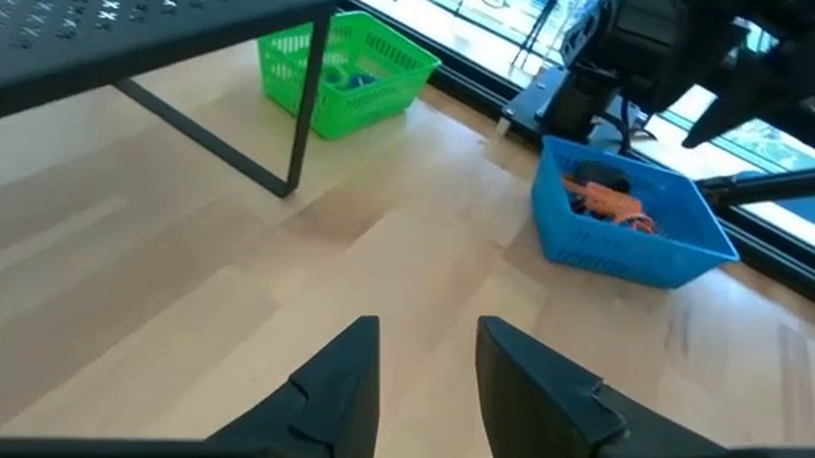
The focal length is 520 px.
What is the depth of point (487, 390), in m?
0.095
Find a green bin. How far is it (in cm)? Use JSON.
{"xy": [379, 53], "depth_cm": 54.9}
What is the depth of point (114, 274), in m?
0.303
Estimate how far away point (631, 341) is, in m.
0.389
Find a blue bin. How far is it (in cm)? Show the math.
Location: (665, 259)
Opposite edges: (531, 193), (729, 243)
Span in the image = sqrt((729 - 531)**2 + (243 - 193)**2) = 204 px
Real span ~ 16.3 cm
Depth = focal length * real span / span in the image = 520 * 16.3 / 204 = 41.5 cm
